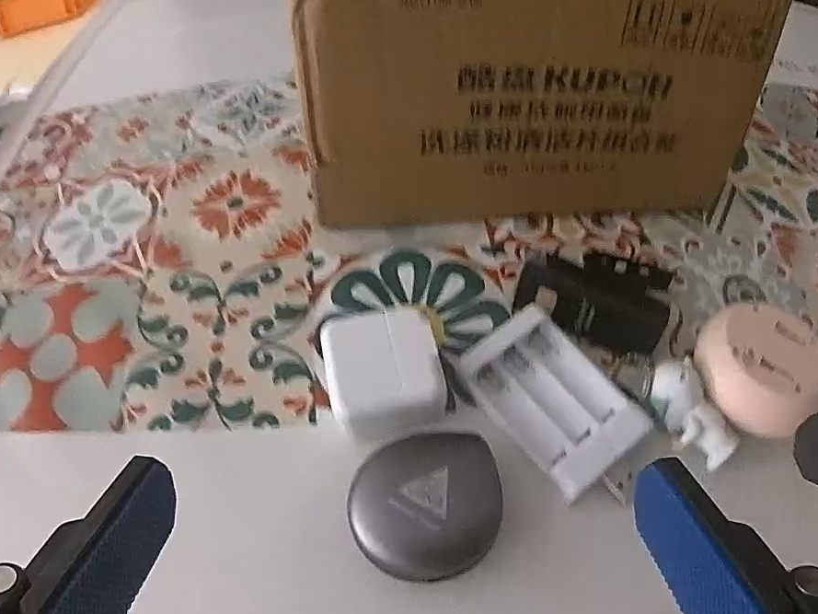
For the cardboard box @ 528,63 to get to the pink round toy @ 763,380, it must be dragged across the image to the right.
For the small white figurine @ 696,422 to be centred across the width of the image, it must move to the left.
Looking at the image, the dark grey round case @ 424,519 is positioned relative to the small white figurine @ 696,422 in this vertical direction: down.
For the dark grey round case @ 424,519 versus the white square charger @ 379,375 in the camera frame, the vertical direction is down.
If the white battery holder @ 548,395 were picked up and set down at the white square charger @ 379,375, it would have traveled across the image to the left.
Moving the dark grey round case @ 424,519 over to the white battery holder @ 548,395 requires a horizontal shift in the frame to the right.
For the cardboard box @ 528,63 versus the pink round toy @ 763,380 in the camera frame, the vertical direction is up.
